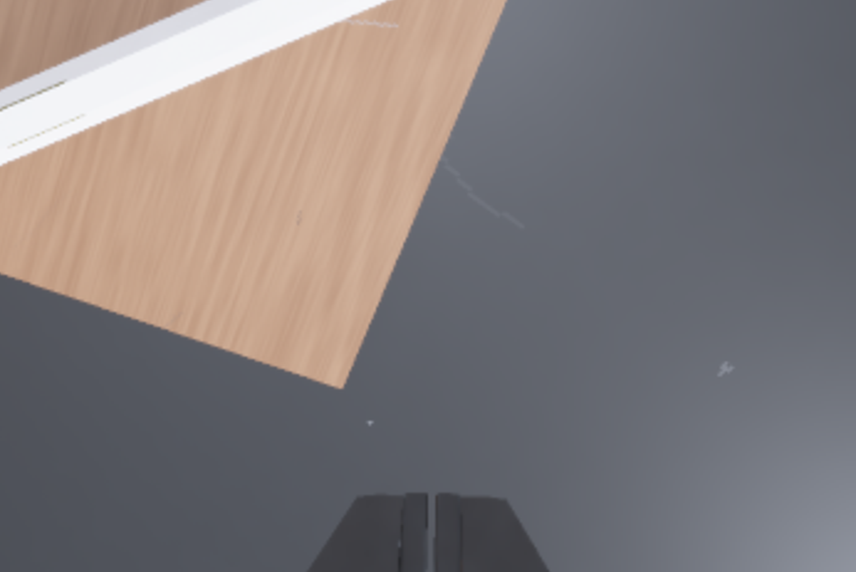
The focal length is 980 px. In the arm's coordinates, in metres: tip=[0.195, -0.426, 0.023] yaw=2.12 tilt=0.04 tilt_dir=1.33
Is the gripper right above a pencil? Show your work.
Pencil: pixel (290, 3)
Where the gripper would land: (426, 241)
Error right in the image ≈ -0.021 m
Error up in the image ≈ 0.041 m
Image right, in the arm's axes = (cos(yaw), sin(yaw)) = (cos(2.12), sin(2.12)) = (-0.522, 0.853)
Image up, in the arm's axes = (-sin(yaw), cos(yaw)) = (-0.853, -0.522)
Move = error right * image right + error up * image up = -0.021 * (-0.522, 0.853) + 0.041 * (-0.853, -0.522) = (-0.024, -0.039) m
Goal = tip + move = (0.195, -0.426) + (-0.024, -0.039) = (0.171, -0.465) m
Length of the move = sqrt((-0.024)^2 + (-0.039)^2) = 0.046 m
Lined up (within 0.02 m)? 0.046 >= 0.02, so no
